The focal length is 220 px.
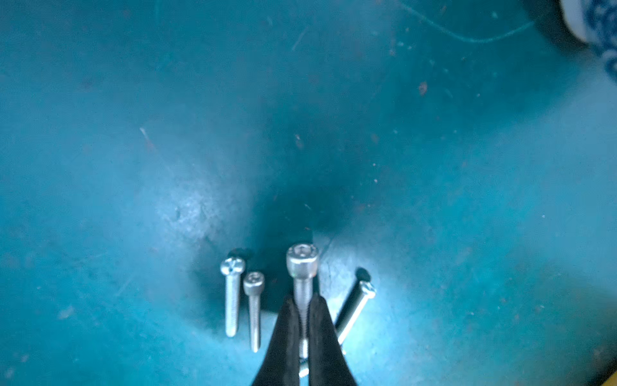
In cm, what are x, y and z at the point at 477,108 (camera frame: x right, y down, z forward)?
(6.8, -2.9, 8.5)

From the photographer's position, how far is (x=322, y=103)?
0.258 feet

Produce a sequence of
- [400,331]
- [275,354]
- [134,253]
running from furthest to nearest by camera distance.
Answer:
1. [400,331]
2. [134,253]
3. [275,354]

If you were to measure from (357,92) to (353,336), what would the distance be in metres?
0.102

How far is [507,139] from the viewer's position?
8.9 centimetres

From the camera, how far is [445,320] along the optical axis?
0.350ft

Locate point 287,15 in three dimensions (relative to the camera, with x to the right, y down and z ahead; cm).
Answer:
(-0.6, -5.3, 7.2)

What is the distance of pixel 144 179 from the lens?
0.078 metres

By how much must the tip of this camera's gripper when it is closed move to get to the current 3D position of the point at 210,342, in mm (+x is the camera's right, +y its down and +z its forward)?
(-42, 14, 0)

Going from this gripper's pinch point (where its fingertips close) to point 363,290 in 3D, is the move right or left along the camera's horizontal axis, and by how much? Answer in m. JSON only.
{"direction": "right", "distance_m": 0.026}

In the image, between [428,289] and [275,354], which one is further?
[428,289]

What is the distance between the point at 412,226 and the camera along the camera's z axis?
93 millimetres

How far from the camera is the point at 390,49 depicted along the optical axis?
7.7 cm

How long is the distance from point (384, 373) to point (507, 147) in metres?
0.115

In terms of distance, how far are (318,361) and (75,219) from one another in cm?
9.6

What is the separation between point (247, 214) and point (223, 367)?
0.232ft

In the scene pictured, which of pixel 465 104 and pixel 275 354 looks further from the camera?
pixel 465 104

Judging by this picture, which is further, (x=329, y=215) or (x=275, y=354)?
(x=329, y=215)

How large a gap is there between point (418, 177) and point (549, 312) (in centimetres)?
10.7

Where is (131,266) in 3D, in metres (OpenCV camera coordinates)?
(-0.068, 0.029, 0.084)

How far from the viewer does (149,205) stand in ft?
0.263

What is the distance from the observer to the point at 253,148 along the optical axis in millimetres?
80

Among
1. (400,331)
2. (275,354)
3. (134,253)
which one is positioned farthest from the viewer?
(400,331)

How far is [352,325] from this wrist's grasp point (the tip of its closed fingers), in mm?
25

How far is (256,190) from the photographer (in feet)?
0.272

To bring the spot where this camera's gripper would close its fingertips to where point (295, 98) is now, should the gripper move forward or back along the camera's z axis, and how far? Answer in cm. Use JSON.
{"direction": "back", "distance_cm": 1.8}
